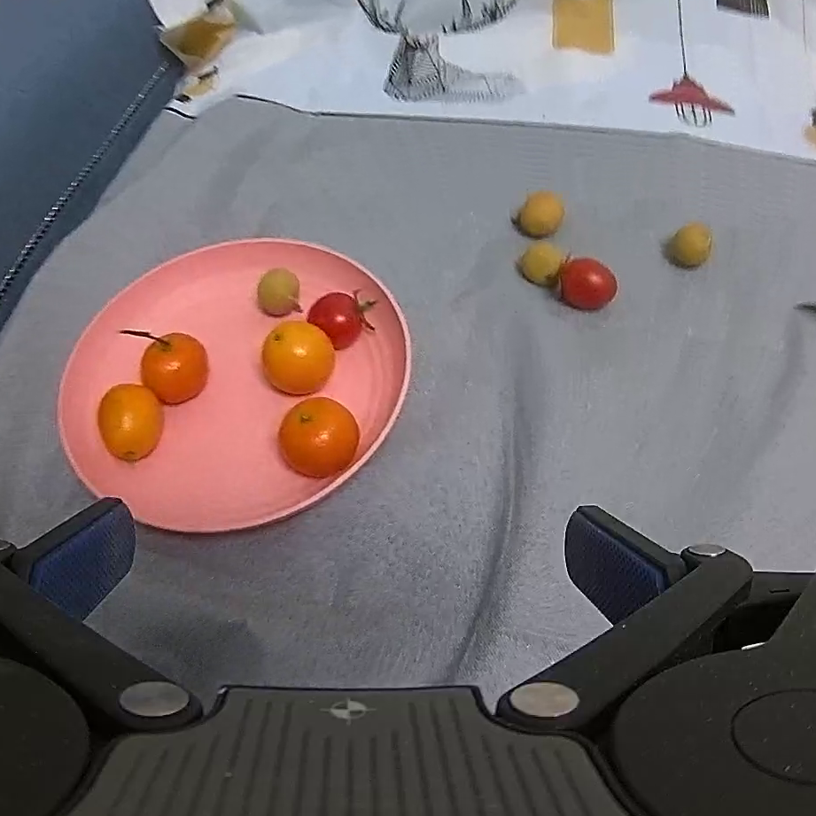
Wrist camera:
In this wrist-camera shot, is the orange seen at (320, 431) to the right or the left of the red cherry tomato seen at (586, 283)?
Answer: left
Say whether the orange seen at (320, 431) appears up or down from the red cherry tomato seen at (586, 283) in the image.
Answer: down
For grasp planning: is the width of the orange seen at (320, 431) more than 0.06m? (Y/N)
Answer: N
